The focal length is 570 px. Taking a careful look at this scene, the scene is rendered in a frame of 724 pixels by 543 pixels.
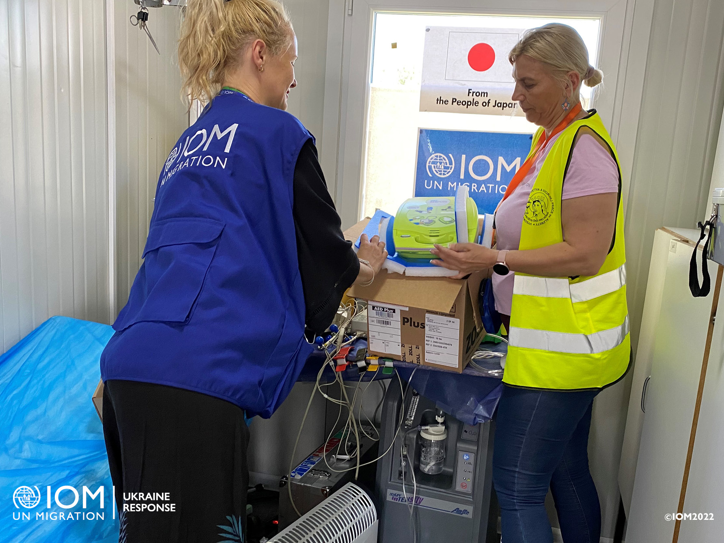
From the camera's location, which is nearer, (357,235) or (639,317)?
(357,235)

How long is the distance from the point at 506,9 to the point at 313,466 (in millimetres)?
1793

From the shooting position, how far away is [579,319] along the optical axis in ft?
4.46

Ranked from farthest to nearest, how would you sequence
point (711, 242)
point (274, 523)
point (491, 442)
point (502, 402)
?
1. point (274, 523)
2. point (491, 442)
3. point (502, 402)
4. point (711, 242)

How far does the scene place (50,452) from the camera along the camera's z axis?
4.74ft

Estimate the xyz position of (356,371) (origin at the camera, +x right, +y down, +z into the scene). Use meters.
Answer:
(-0.01, 0.30, 1.68)

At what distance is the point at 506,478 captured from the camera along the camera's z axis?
4.84 ft

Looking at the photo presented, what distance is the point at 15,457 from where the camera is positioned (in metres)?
1.40

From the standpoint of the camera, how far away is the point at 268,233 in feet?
3.38

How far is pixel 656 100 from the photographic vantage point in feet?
6.62

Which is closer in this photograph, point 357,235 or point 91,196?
point 357,235

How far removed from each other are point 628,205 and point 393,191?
0.89m

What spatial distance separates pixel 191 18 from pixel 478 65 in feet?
4.31

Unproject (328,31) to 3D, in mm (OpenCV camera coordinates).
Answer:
(-134, -956, 2260)

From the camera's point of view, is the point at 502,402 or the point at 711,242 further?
the point at 502,402

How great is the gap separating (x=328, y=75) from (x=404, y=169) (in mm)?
483

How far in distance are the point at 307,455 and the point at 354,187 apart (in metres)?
1.08

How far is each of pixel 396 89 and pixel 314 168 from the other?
1.32 meters

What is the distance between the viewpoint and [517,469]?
145 centimetres

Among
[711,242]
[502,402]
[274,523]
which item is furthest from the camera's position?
[274,523]

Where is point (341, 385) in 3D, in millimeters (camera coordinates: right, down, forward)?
(-65, 363, 1813)

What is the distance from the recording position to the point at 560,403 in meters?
1.39

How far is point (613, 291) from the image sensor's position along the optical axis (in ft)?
4.63
